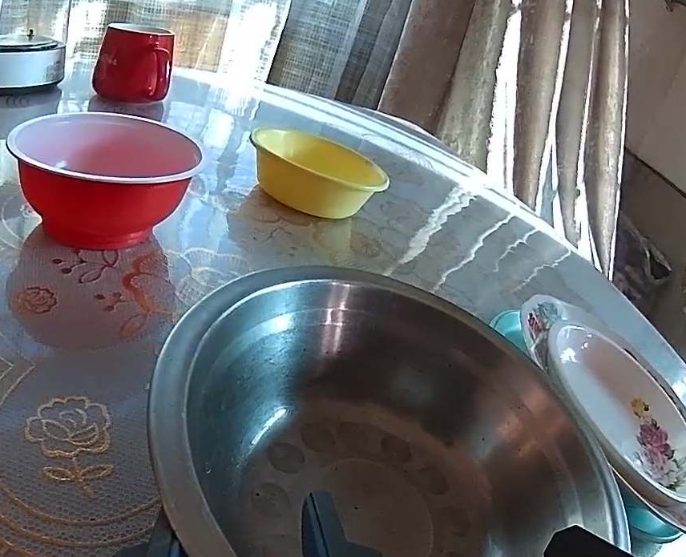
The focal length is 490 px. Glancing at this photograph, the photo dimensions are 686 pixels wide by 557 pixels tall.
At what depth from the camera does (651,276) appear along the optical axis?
6.335 ft

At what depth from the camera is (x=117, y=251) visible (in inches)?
9.93

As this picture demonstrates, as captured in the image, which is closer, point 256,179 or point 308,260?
point 308,260

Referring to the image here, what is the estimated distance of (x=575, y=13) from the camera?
1058mm

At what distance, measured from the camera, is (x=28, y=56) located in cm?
41.5

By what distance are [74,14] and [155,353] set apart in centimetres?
93.7

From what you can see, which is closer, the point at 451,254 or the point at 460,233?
the point at 451,254

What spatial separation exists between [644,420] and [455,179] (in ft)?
1.56

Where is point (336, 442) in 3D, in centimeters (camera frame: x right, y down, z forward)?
(-0.2, 6.5, 19.0)

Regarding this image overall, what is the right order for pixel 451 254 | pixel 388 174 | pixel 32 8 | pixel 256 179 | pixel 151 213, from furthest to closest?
pixel 32 8
pixel 388 174
pixel 451 254
pixel 256 179
pixel 151 213

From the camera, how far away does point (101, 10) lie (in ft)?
2.77

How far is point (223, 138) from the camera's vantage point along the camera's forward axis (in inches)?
19.08

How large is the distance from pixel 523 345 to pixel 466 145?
944mm

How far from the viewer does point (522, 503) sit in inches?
7.03

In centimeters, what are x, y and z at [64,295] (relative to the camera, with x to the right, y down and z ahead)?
(-13.1, 0.4, 20.8)

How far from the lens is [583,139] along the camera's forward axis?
1.27m

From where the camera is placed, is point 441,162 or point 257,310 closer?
point 257,310

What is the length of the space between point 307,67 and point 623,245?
1.70m

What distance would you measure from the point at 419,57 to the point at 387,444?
3.531ft

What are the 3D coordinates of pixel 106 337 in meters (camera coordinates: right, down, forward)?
(-0.103, 0.023, 0.196)

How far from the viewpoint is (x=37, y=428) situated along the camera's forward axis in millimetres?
145

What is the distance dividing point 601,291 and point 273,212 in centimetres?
46.5

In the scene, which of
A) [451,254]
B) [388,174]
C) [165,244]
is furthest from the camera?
[388,174]
